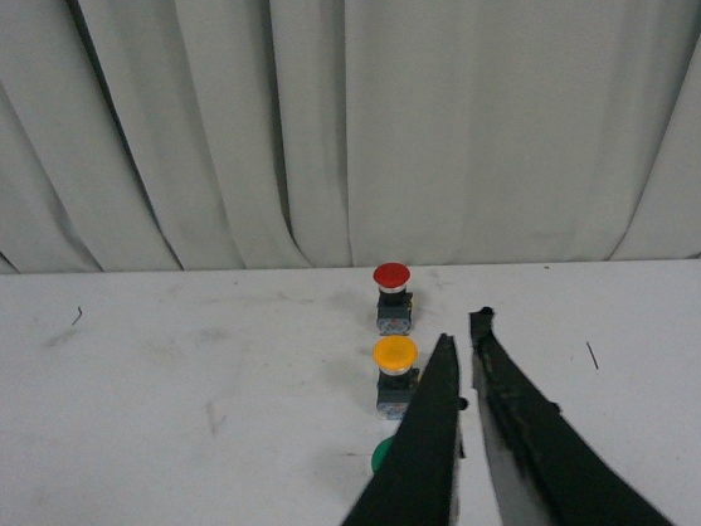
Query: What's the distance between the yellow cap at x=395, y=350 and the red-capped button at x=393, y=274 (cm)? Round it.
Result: around 11 centimeters
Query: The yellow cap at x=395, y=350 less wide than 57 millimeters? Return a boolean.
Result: true
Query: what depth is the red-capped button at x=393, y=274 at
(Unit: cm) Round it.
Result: around 52 centimeters
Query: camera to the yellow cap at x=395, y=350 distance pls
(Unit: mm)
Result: around 423 millimeters
